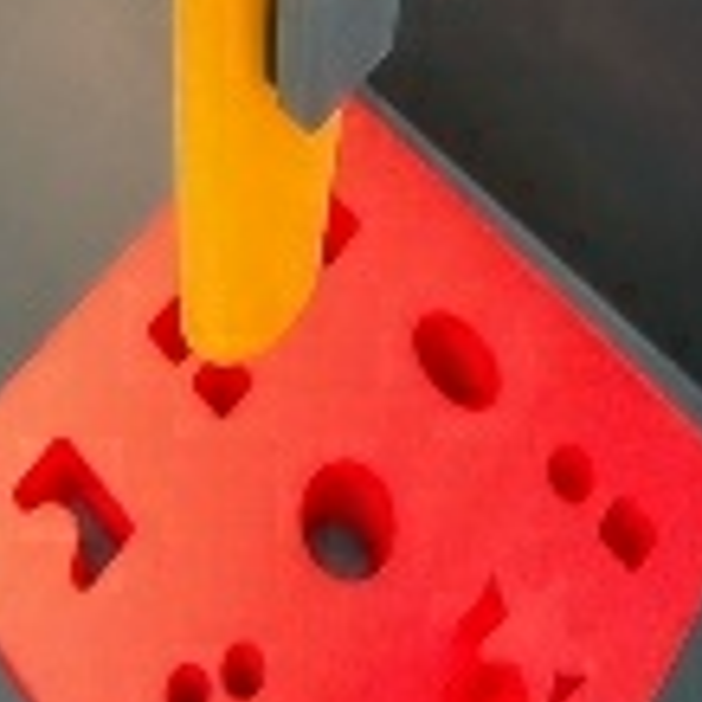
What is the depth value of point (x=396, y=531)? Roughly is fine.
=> 39 cm, roughly.
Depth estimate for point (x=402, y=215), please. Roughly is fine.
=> 44 cm, roughly.
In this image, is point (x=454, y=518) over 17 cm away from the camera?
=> Yes
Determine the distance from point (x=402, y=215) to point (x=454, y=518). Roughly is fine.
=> Around 10 cm, point to point.
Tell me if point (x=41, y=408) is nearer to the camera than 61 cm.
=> Yes
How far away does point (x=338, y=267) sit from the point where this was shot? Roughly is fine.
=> About 42 cm from the camera.
